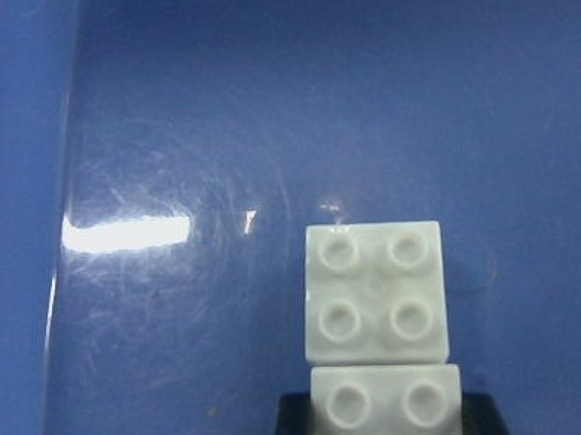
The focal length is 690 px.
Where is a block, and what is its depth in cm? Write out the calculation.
Location: (376, 308)
Opposite edges: (375, 225), (377, 363)
Apparent span = sqrt((377 - 375)^2 + (363 - 225)^2) = 138 px
True span: about 3.2 cm
Distance from the camera = focal length * true span / apparent span = 690 * 3.2 / 138 = 16.0 cm
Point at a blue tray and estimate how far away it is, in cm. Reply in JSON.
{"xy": [220, 43], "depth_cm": 21.3}
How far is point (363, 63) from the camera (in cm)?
20.6
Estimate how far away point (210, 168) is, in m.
0.196
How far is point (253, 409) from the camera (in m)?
0.169
